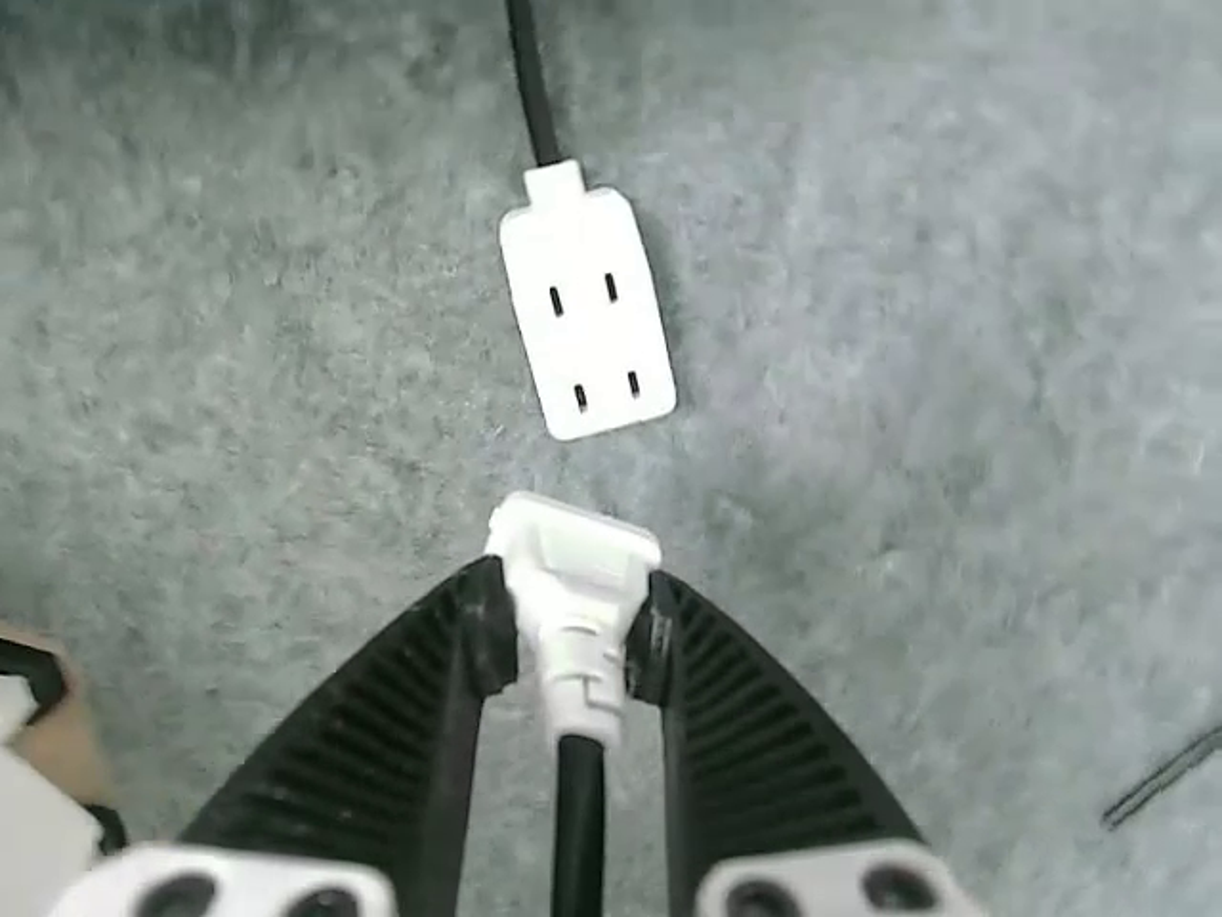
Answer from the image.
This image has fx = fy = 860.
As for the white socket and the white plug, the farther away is the white socket.
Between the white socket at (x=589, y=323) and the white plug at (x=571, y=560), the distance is 7 centimetres.
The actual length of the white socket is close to 6 centimetres.
